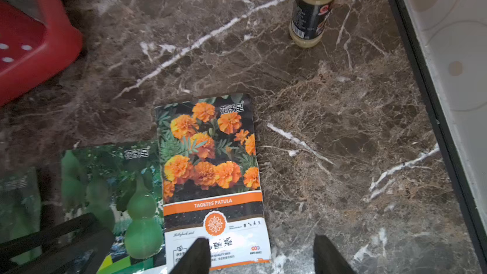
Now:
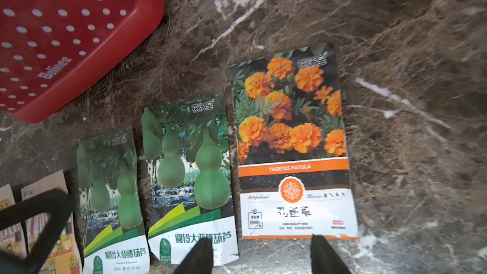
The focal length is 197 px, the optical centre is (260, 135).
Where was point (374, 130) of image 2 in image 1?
[282, 166]
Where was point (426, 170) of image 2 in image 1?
[318, 196]
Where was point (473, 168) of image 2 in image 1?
[347, 193]
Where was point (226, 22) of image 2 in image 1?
[152, 64]
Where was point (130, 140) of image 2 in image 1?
[31, 184]
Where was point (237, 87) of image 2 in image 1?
[162, 127]
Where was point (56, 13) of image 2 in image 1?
out of view
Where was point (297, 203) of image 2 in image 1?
[220, 235]
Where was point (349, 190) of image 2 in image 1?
[263, 218]
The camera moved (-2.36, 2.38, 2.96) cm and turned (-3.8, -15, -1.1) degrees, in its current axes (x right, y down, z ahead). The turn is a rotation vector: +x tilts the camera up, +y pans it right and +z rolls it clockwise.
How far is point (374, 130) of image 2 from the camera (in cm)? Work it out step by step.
In image 1: (282, 166)
Lens distortion: small
Corrected for the turn = (282, 166) rotated by (3.8, 15, 1.1) degrees = (336, 155)
Parallax in x = 336 - 374 = -38 px
Pixels from centre = 336 - 260 = 76 px
Depth = (focal length * move right - pixels from centre * move ahead) / parallax = (197 * (-2.36) - 76 * 2.96) / (-38) = (-464.92 - 224.96) / (-38) = -689.88 / (-38) = 18.2 cm
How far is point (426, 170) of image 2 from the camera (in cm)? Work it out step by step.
In image 1: (318, 196)
Lens distortion: small
Corrected for the turn = (318, 196) rotated by (3.8, 15, 1.1) degrees = (377, 190)
Parallax in x = 377 - 426 = -49 px
Pixels from centre = 377 - 260 = 117 px
Depth = (focal length * move right - pixels from centre * move ahead) / parallax = (197 * (-2.36) - 117 * 2.96) / (-49) = (-464.92 - 346.32) / (-49) = -811.24 / (-49) = 16.6 cm
